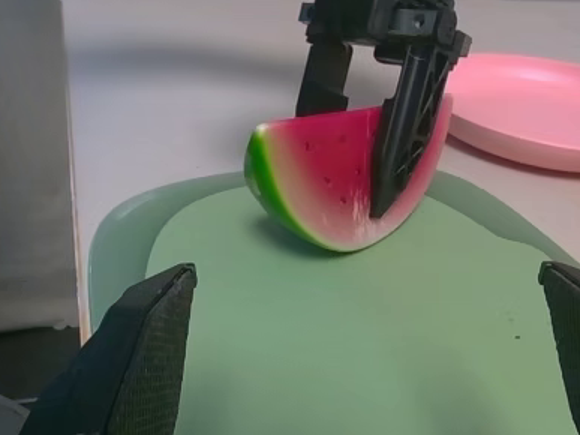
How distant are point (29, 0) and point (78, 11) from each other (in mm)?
378

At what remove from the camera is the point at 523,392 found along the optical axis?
0.683ft

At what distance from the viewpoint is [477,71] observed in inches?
18.61

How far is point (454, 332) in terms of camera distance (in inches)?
9.22

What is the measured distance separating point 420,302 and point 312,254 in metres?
0.06

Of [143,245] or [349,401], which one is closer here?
[349,401]

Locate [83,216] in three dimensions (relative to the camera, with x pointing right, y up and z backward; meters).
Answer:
(-0.103, 0.000, -0.300)

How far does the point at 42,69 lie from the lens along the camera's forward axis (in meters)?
0.95

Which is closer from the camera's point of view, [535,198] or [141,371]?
[141,371]

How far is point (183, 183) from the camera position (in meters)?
0.33

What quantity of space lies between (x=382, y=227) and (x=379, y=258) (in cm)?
1.9

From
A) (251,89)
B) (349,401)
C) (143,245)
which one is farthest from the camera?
(251,89)

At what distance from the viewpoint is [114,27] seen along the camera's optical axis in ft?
1.85

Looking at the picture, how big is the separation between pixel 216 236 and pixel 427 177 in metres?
0.11

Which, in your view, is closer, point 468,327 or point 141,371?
point 141,371

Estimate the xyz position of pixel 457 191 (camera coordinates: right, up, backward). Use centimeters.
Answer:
(9.6, 1.5, -33.5)

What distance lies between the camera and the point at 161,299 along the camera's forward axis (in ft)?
0.36

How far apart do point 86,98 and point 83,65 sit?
67 mm

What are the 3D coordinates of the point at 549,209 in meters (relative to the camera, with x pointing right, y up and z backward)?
(0.145, 0.005, -0.322)

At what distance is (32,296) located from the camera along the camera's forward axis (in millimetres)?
1162

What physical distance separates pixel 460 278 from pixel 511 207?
81mm

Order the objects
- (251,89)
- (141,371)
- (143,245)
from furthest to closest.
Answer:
1. (251,89)
2. (143,245)
3. (141,371)

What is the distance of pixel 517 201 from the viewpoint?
327 millimetres
